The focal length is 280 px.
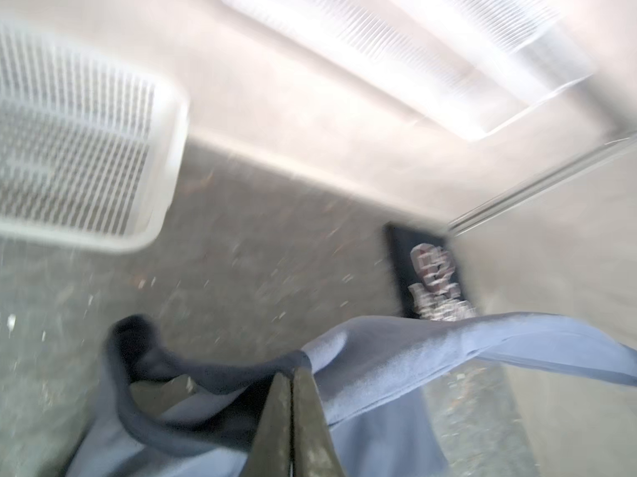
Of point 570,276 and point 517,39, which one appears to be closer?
point 517,39

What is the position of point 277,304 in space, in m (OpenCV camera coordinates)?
(-0.073, 0.107, 0.486)

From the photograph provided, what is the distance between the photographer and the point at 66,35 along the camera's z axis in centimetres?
35.3

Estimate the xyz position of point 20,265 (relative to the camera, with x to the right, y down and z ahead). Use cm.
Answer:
(-36.5, 3.2, 30.8)

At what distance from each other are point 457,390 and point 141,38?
0.847m

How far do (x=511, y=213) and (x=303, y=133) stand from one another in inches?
25.00

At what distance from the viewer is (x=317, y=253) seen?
591mm

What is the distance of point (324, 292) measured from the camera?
0.554 metres

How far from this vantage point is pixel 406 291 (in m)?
0.678

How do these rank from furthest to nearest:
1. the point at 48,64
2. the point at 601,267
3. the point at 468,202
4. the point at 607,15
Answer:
the point at 468,202 → the point at 601,267 → the point at 607,15 → the point at 48,64

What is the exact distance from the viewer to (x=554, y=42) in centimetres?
43.3

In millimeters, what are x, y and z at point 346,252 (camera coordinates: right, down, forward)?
(60, 29, 640)

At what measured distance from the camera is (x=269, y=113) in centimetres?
51.0

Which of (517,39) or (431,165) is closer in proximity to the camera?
(517,39)

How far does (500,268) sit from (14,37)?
1.089 metres

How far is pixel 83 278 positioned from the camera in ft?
1.112

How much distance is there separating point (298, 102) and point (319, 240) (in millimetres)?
262

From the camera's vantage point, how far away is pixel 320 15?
13.45 inches

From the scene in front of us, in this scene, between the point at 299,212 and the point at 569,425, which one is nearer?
the point at 299,212

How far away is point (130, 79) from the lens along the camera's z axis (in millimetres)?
407

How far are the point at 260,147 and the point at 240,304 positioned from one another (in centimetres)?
30.6

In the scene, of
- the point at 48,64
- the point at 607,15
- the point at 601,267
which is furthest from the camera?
the point at 601,267

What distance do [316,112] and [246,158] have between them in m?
0.174
